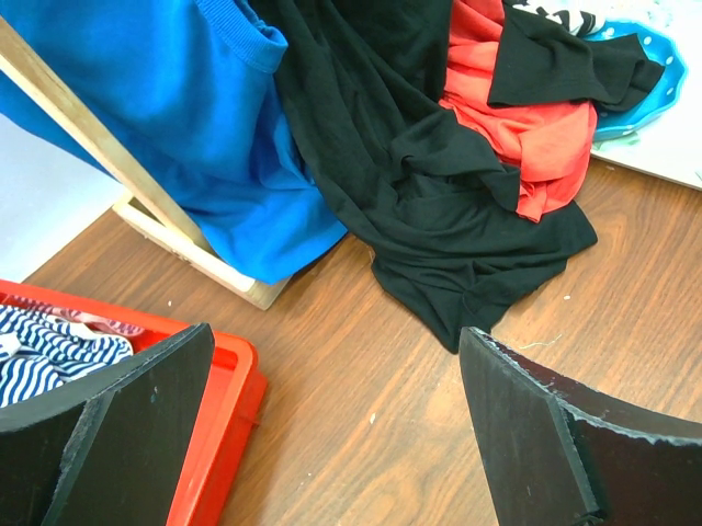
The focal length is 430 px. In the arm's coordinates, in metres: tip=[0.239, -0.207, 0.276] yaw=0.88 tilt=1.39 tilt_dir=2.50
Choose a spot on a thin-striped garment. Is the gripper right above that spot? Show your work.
Thin-striped garment: pixel (47, 351)
Going straight down, the gripper lands at: (418, 446)
Error right in the image: about -0.374 m
Error up in the image: about 0.097 m
Image right, in the arm's axes = (cos(yaw), sin(yaw)) = (cos(0.88), sin(0.88)) = (0.637, 0.771)
Image up, in the arm's axes = (-sin(yaw), cos(yaw)) = (-0.771, 0.637)
Move = error right * image right + error up * image up = -0.374 * (0.637, 0.771) + 0.097 * (-0.771, 0.637) = (-0.313, -0.227) m
Goal = tip + move = (0.239, -0.207) + (-0.313, -0.227) = (-0.074, -0.434) m
Length of the move = sqrt((-0.313)^2 + (-0.227)^2) = 0.387 m
Lined up (within 0.02 m)? 0.387 >= 0.02, so no
